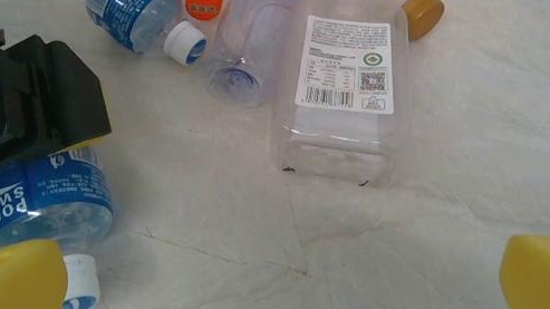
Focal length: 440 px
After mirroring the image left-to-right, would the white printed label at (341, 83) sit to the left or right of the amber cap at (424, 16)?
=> right
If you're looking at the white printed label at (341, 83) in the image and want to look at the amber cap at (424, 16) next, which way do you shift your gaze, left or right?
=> right
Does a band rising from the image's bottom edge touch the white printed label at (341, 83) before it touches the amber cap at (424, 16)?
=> yes
